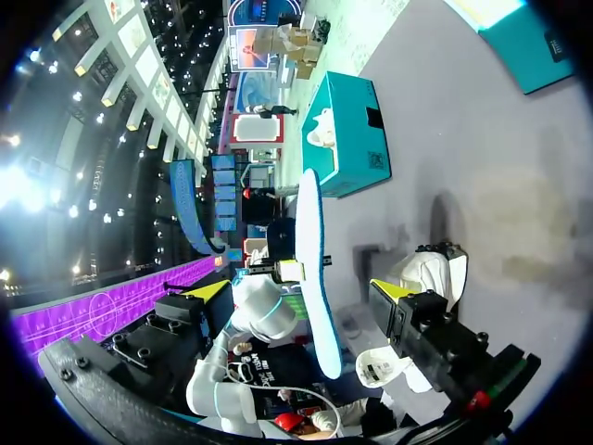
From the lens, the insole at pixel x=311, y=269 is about 20cm away.
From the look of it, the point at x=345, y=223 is 71cm from the camera.
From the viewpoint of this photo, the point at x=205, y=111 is 677cm away.
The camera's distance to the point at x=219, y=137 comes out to 729cm.
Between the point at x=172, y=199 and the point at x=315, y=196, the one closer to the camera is the point at x=315, y=196.
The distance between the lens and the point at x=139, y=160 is 481cm.
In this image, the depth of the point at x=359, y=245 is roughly 60cm.
